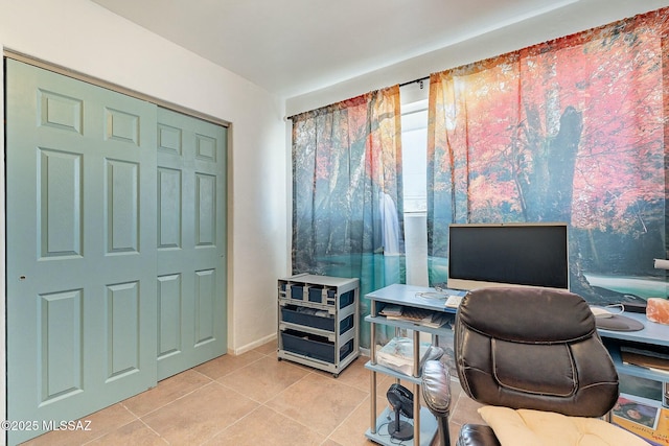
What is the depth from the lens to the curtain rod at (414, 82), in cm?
243.8
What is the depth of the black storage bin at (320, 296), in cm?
254.3
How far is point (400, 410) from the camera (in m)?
1.702
